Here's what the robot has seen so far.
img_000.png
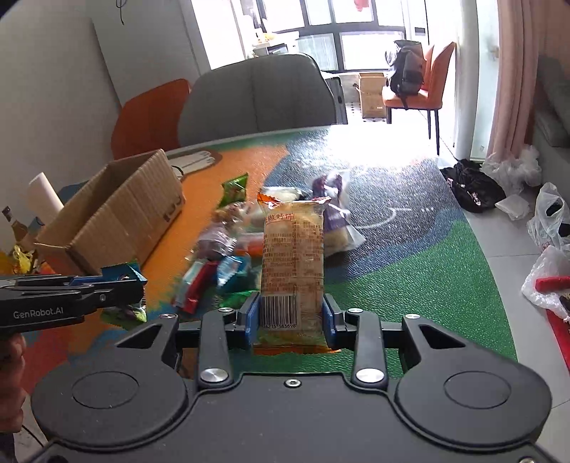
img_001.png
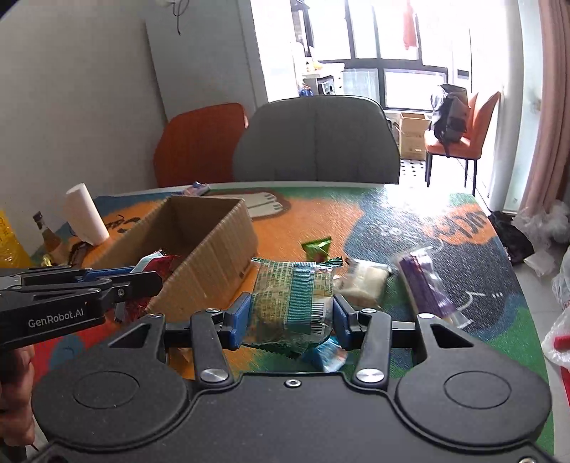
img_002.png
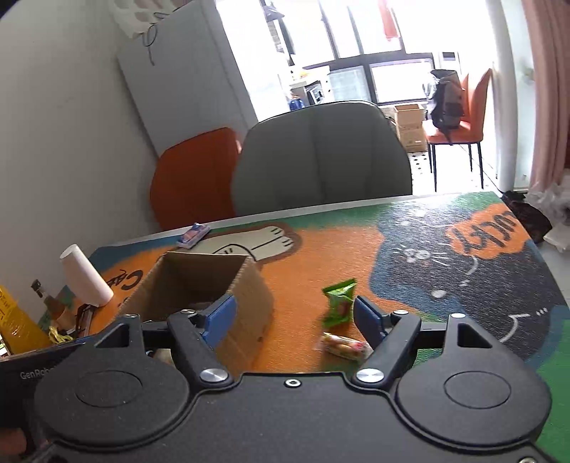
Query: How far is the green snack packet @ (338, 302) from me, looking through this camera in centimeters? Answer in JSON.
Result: {"answer_cm": 30.1}
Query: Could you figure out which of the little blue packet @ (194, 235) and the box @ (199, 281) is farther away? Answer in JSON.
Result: {"answer": "little blue packet"}
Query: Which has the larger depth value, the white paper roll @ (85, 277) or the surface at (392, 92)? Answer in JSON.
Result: {"answer": "surface at (392, 92)"}
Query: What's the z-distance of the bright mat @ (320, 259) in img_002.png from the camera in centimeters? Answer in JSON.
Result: {"answer_cm": 40.7}
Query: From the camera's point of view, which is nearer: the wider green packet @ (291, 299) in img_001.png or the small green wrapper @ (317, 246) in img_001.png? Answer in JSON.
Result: {"answer": "wider green packet"}
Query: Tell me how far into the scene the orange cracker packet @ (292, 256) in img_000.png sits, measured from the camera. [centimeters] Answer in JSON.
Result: {"answer_cm": 13.7}
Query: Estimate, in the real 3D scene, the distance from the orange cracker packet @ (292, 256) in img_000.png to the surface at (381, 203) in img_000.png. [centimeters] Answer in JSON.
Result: {"answer_cm": 22.4}
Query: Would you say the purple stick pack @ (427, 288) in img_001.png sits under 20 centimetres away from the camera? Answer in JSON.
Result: {"answer": false}
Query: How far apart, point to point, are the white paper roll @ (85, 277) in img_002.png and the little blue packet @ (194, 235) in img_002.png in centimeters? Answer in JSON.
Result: {"answer_cm": 27.0}
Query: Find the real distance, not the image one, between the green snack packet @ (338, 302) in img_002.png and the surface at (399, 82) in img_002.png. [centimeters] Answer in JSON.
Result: {"answer_cm": 310.9}
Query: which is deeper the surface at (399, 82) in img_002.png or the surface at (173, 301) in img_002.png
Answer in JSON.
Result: {"answer": "surface at (399, 82) in img_002.png"}
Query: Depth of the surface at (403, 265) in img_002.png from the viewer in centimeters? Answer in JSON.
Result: {"answer_cm": 34.7}
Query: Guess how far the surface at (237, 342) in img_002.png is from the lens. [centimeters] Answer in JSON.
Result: {"answer_cm": 25.1}
